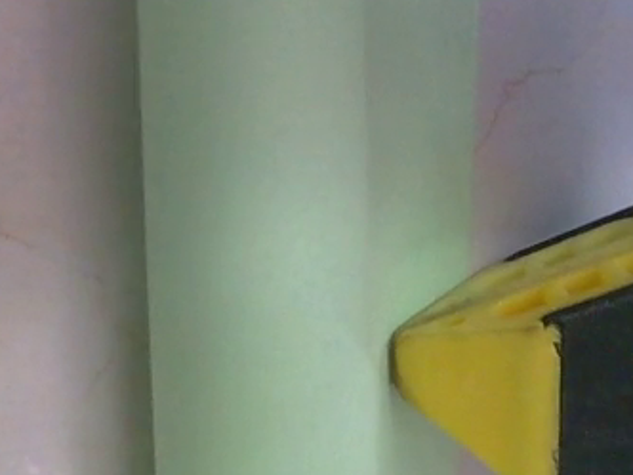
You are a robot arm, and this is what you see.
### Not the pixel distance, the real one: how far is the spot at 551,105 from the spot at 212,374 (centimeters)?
Close to 11.4cm.

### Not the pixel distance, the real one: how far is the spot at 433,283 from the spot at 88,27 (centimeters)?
Close to 9.5cm.

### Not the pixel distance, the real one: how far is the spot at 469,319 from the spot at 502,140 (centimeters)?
Close to 5.0cm.

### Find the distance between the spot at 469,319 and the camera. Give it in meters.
That's 0.153m.

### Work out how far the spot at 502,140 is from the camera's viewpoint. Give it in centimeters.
Around 18.1cm.

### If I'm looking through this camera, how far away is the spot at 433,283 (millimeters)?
Looks like 172mm.

